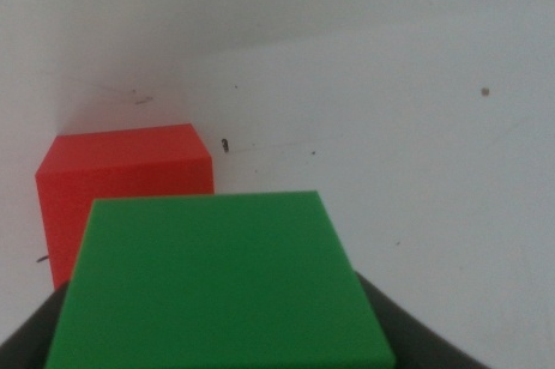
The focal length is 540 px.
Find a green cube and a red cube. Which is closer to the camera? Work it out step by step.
Green cube: pixel (216, 306), depth ≈ 9.1 cm
Red cube: pixel (146, 162), depth ≈ 14.5 cm
Depths: 9.1 < 14.5
Closer to the camera: green cube
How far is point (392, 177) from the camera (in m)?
0.206
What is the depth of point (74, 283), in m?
0.095
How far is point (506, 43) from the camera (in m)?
0.199
